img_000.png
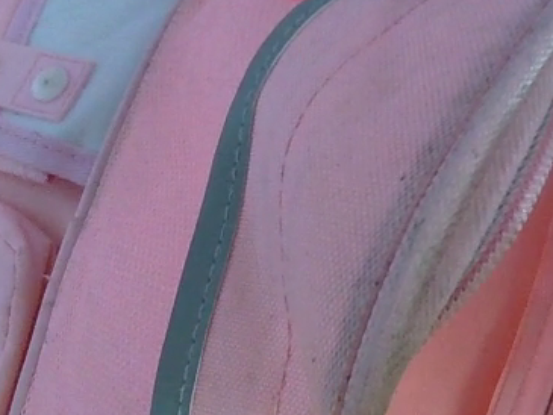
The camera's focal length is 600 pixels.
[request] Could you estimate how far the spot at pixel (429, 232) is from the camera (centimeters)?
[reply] 8.2 centimeters
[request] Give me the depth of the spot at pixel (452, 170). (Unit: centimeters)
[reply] 8.3 centimeters
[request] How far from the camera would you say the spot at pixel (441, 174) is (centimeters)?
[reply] 8.3 centimeters
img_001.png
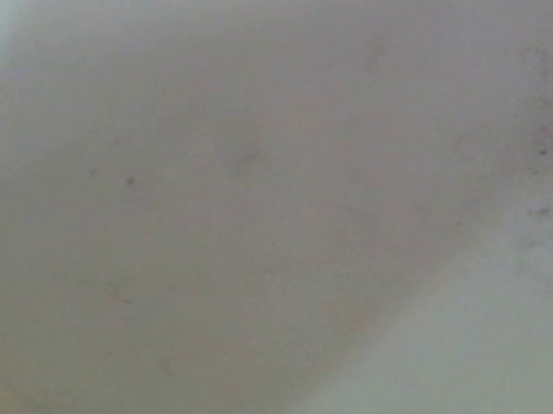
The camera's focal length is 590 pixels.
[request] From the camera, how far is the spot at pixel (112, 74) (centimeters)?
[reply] 6.1 centimeters
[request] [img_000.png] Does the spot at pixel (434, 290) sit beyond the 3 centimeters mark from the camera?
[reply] yes
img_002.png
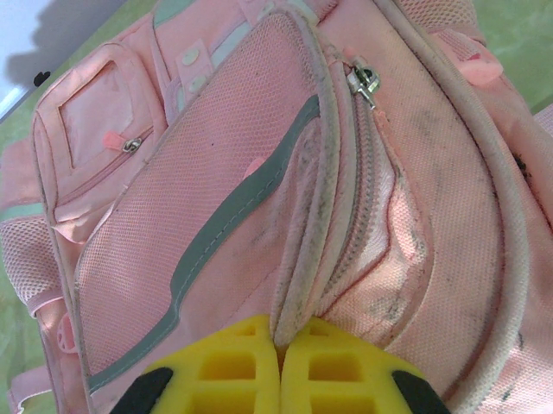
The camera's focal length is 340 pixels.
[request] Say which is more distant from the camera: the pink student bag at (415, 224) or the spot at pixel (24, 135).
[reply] the spot at pixel (24, 135)
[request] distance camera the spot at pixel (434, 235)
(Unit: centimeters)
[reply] 9.5 centimeters
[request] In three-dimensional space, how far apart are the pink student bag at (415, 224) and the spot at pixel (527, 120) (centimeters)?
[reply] 8.5 centimeters
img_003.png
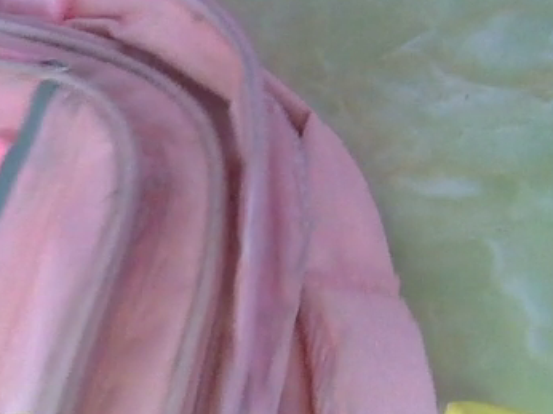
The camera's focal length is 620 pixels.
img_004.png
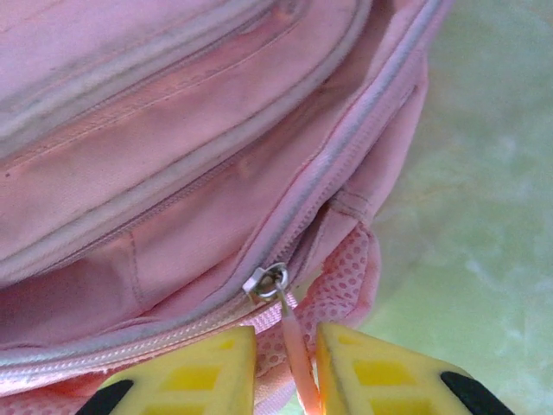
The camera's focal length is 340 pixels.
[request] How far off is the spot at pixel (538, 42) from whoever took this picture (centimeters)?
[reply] 16.8 centimeters
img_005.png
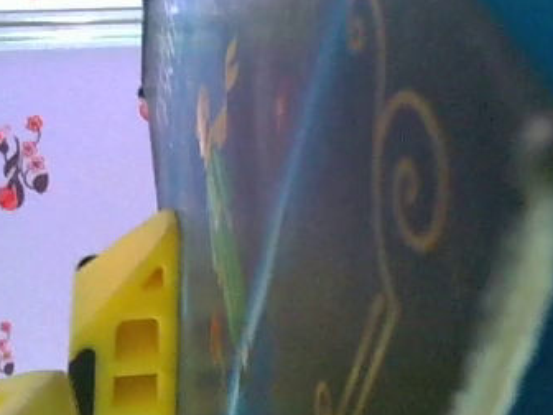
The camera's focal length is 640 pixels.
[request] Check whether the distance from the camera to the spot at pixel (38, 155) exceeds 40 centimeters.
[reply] yes
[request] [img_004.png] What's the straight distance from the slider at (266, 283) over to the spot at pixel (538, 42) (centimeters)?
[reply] 18.3 centimeters
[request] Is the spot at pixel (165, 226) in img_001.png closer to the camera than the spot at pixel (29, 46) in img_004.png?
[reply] yes
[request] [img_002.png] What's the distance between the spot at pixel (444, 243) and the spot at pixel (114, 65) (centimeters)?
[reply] 29.4 centimeters
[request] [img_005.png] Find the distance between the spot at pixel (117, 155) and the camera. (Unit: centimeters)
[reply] 76.7 centimeters
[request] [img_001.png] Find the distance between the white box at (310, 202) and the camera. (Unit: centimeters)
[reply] 6.2 centimeters
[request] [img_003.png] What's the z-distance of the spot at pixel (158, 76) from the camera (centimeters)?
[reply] 22.1 centimeters
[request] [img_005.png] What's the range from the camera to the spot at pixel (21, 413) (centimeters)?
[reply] 8.1 centimeters
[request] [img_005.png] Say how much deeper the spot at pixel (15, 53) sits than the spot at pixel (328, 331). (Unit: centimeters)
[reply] 71.4 centimeters
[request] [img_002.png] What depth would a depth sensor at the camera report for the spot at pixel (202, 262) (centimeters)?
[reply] 13.7 centimeters
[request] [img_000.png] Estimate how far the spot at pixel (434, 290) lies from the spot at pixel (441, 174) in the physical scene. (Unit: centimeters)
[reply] 1.6 centimeters
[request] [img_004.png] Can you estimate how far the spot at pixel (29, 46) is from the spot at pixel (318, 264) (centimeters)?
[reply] 11.9 centimeters
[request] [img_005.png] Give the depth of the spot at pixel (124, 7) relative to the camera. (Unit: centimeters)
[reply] 76.1 centimeters
